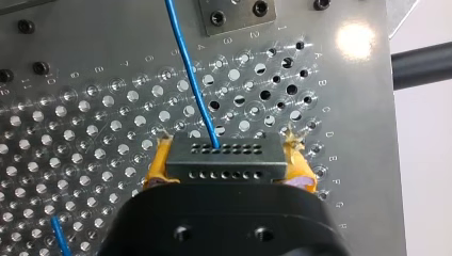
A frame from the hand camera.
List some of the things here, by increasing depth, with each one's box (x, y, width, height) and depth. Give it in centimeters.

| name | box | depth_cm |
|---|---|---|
| black screw | [210, 11, 16, 16] | 22.9 |
| black screw | [18, 19, 17, 15] | 23.8 |
| black screw | [33, 62, 17, 14] | 24.5 |
| black rod | [391, 43, 61, 48] | 26.1 |

